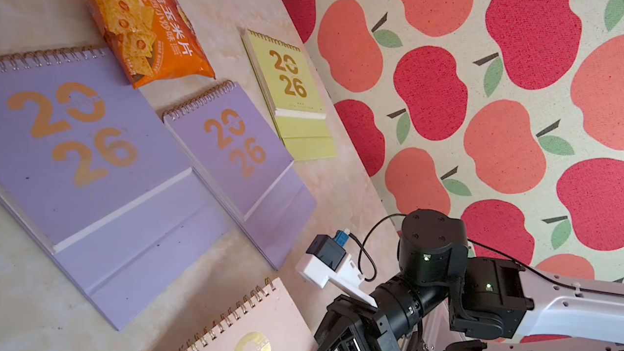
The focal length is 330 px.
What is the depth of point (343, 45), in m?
0.750
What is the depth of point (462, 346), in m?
0.528
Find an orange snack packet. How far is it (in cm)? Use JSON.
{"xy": [141, 18], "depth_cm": 34.0}
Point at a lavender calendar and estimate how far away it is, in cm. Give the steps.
Position in the image: (62, 139)
Endpoints: (6, 207), (135, 89)
Span in the image = sqrt((135 - 6)^2 + (207 - 89)^2) = 175 px
Real span: about 15.6 cm
Depth = focal length * real span / span in the image = 330 * 15.6 / 175 = 29.4 cm
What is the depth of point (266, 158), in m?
0.475
